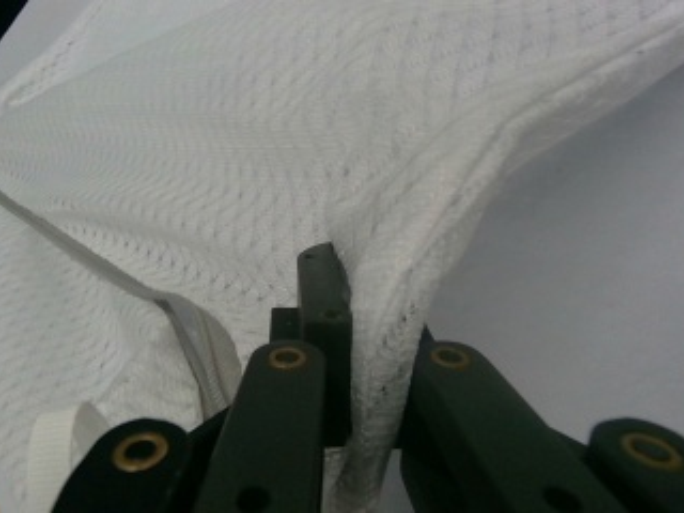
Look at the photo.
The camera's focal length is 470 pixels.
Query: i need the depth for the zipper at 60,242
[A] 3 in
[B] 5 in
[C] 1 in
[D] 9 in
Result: D
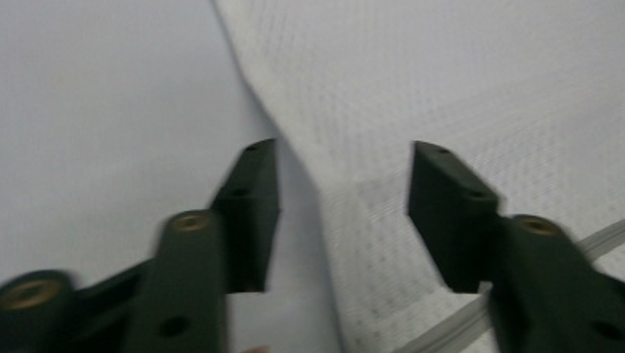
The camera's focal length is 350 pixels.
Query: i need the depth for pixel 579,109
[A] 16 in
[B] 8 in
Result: B
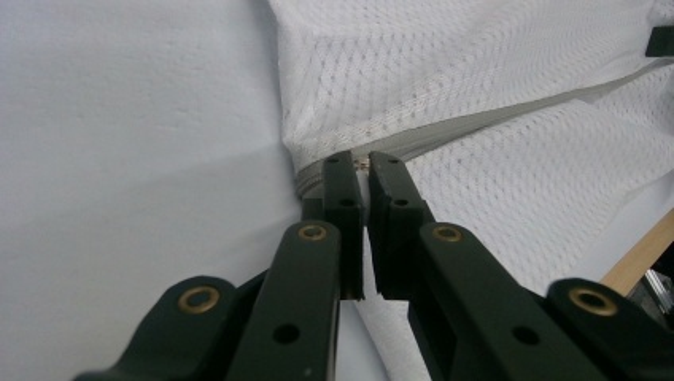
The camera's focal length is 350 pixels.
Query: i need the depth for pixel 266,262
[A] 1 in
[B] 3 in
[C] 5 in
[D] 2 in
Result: C
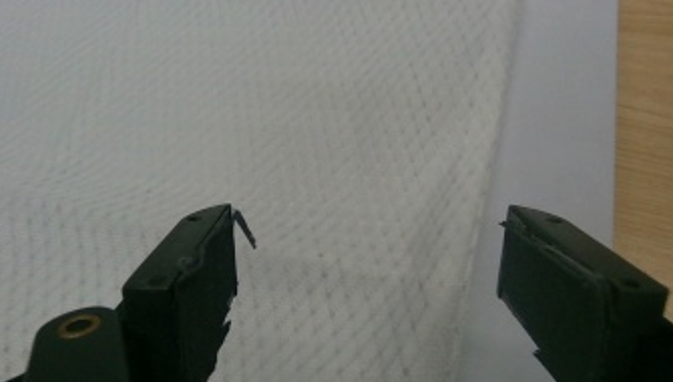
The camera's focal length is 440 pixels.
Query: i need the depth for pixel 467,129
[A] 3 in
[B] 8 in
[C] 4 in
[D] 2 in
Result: B
